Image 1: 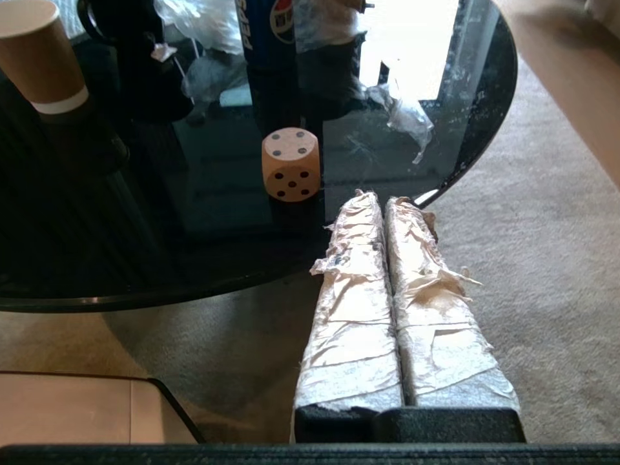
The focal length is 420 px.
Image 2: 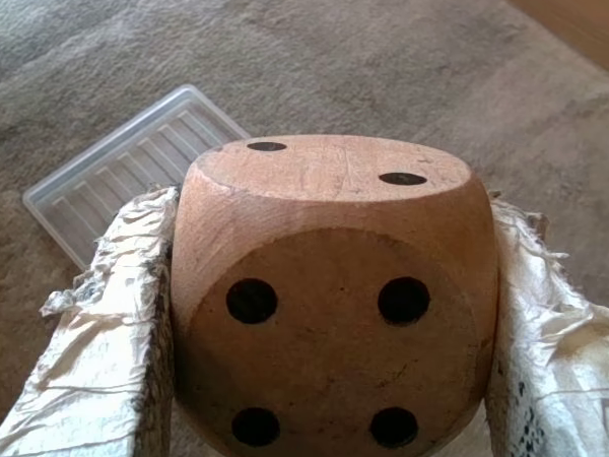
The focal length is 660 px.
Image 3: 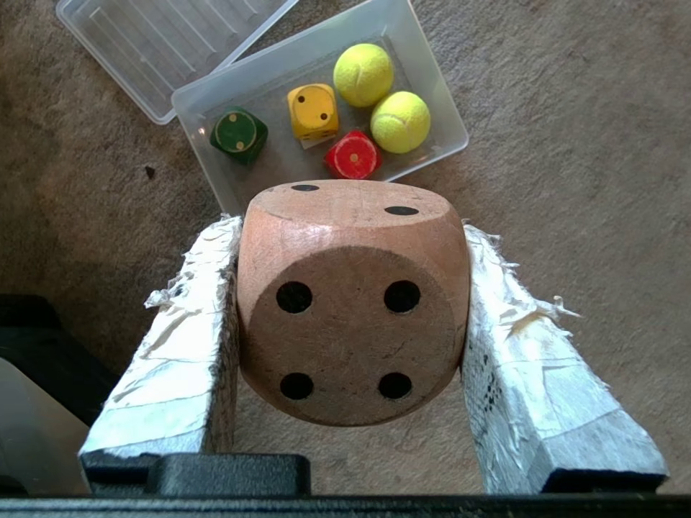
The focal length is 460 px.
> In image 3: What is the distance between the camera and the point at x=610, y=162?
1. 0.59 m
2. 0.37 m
1
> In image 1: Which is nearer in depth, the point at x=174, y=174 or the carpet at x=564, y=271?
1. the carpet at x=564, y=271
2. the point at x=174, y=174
2
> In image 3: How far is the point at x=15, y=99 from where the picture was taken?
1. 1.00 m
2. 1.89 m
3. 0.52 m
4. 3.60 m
3
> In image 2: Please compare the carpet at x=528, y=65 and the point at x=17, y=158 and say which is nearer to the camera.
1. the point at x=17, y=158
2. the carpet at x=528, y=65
1
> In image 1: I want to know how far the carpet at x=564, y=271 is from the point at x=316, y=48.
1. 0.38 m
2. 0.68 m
2
